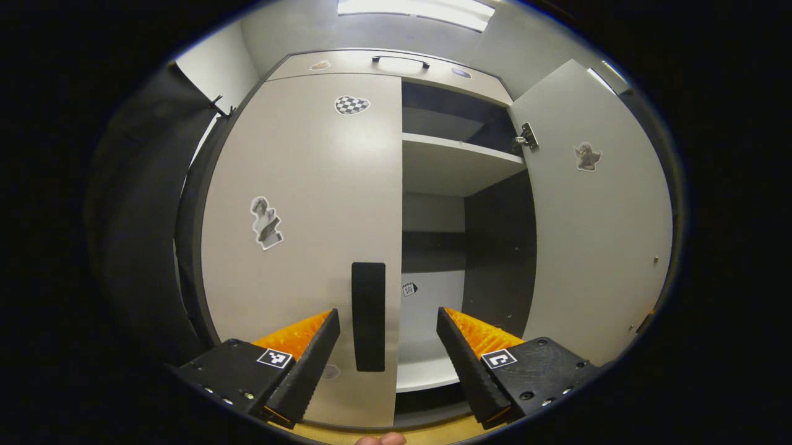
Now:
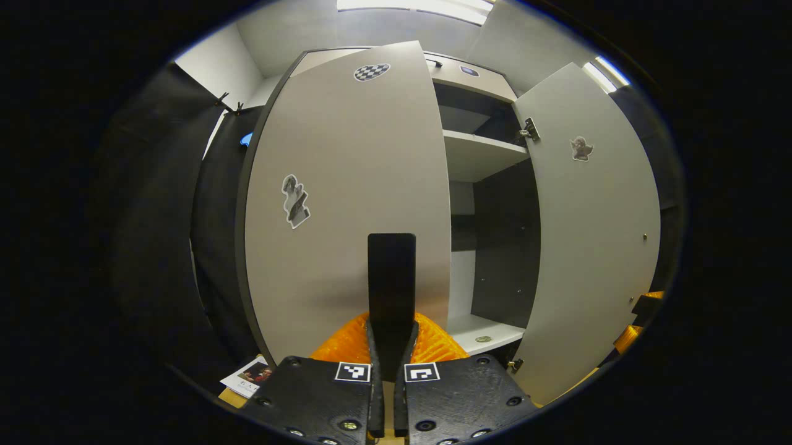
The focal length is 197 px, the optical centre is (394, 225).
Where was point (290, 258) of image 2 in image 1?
[259, 280]
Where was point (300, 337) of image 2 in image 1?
hidden
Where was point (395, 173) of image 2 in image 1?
[367, 192]
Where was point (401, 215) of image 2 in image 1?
[372, 239]
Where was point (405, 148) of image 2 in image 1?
[381, 163]
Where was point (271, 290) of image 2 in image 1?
[244, 309]
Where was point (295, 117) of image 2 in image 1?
[269, 128]
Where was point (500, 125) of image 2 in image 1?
[494, 132]
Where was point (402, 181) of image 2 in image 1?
[375, 201]
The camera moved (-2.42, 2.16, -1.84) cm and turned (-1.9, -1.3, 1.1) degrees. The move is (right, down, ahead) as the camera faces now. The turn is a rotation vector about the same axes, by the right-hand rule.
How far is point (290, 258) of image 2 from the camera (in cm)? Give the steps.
In image 1: (259, 280)
Lens distortion: too large to triangulate
Estimated depth ≈ 18.8 cm
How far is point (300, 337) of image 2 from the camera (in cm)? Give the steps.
In image 1: hidden, so can't triangulate
Estimated depth ≈ 18.0 cm
